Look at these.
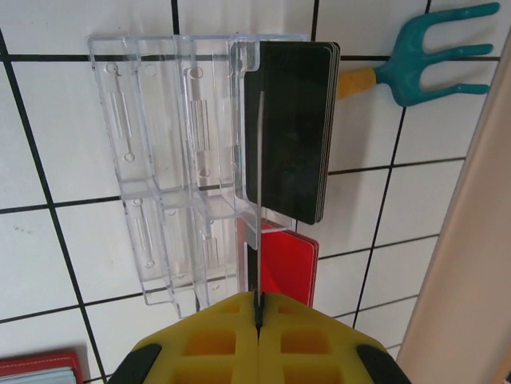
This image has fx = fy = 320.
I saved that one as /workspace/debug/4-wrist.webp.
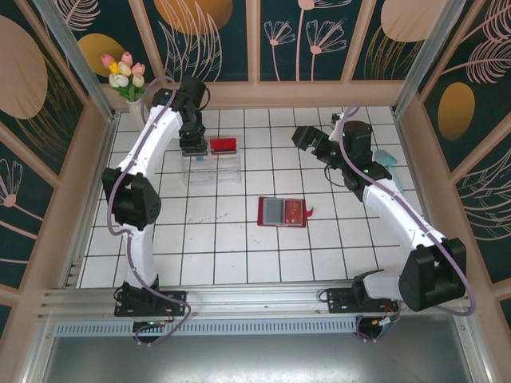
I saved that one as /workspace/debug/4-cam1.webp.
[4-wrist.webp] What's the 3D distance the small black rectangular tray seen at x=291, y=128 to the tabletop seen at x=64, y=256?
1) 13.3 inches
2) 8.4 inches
2
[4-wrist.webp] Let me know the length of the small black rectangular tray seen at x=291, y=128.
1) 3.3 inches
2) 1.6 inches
1
